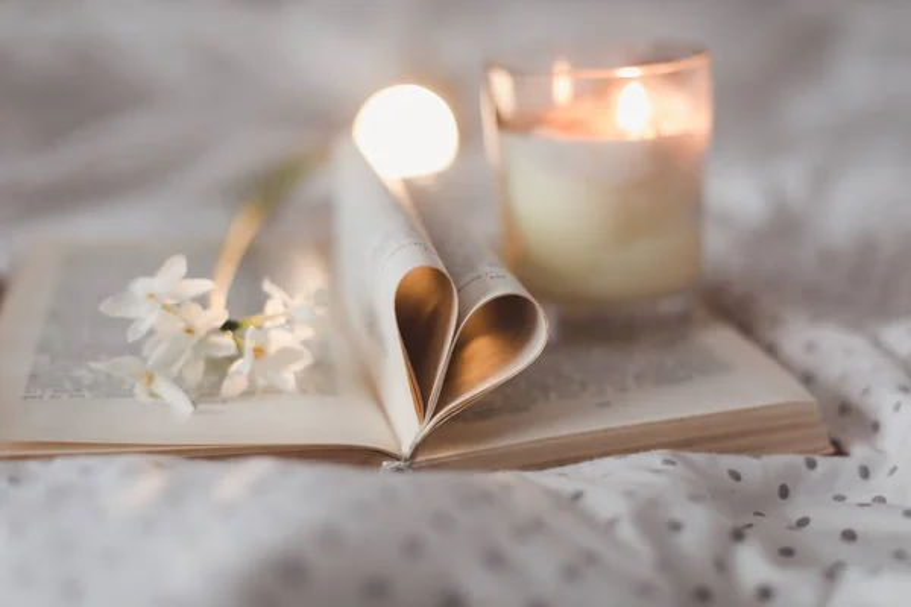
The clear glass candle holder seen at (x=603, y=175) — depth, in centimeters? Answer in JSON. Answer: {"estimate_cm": 53.4}
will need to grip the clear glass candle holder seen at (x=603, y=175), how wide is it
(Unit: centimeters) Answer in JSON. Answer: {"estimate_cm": 7.1}
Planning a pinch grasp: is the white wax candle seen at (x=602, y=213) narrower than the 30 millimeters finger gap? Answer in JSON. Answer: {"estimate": false}
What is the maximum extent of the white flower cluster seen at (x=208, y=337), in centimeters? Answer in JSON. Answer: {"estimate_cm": 6.3}
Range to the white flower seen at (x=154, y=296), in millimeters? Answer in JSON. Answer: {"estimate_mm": 481}
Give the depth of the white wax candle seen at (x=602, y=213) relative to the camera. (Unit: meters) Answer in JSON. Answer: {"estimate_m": 0.540}
